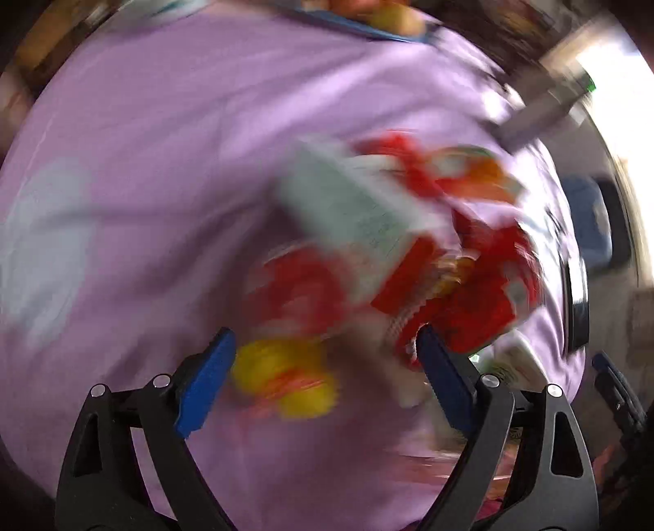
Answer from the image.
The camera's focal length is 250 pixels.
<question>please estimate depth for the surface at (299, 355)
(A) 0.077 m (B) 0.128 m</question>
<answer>B</answer>
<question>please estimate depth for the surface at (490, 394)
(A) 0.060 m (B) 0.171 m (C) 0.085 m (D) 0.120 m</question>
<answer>A</answer>
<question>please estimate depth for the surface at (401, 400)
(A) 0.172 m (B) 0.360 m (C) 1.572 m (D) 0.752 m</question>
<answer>A</answer>
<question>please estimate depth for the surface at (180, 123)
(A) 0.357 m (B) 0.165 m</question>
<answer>B</answer>
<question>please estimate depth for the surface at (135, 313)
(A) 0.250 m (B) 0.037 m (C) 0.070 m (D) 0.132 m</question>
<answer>D</answer>
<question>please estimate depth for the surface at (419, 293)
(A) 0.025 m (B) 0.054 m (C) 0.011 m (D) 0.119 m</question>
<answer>D</answer>
